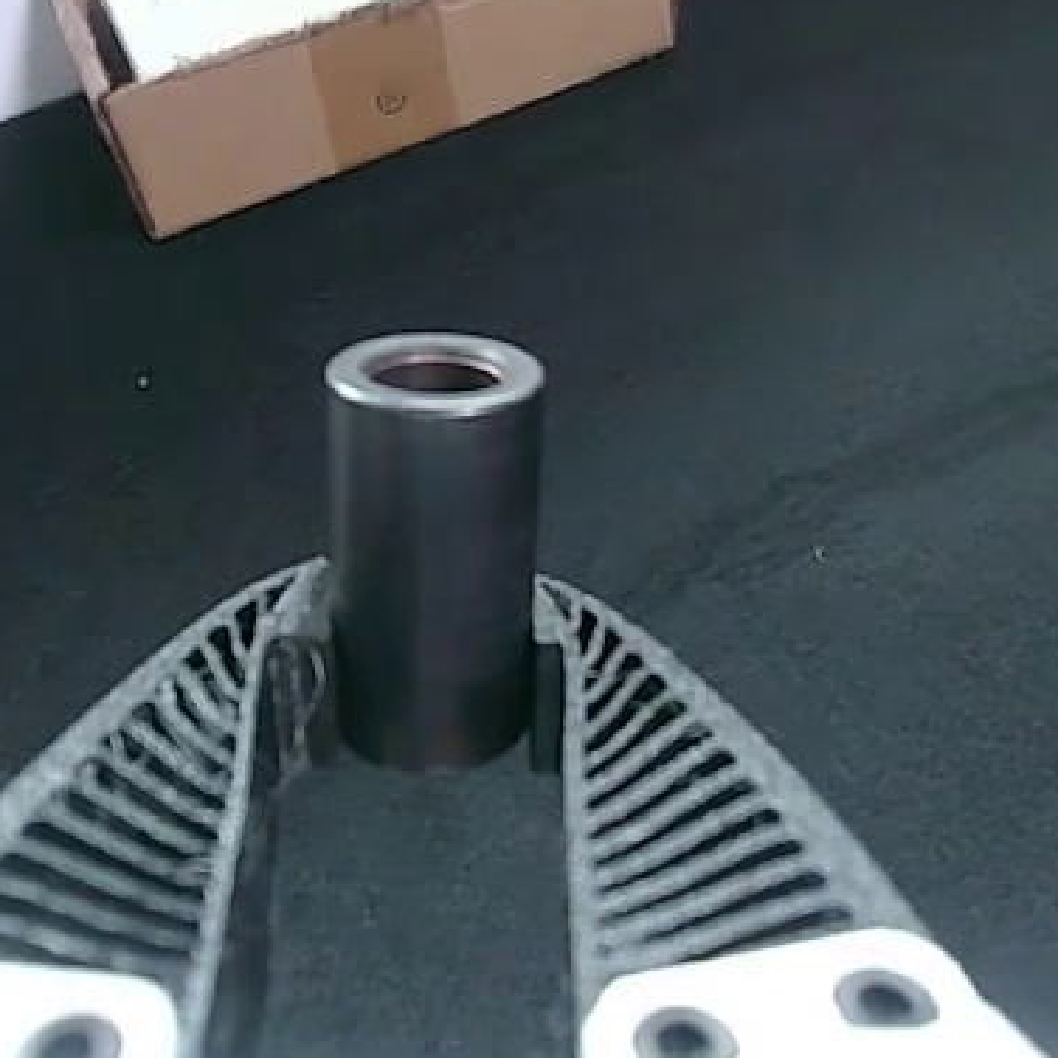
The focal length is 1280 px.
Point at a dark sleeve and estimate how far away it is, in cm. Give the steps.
Position in the image: (434, 499)
Endpoints: (434, 333), (434, 769)
Size in the image = 769 - 333 = 436 px
Physical size ≈ 4.3 cm
Distance = focal length × physical size / size in the image = 1280 × 4.3 / 436 = 12.6 cm
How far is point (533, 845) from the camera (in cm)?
24.0
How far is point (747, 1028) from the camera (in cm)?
7.5
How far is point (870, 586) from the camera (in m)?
0.262
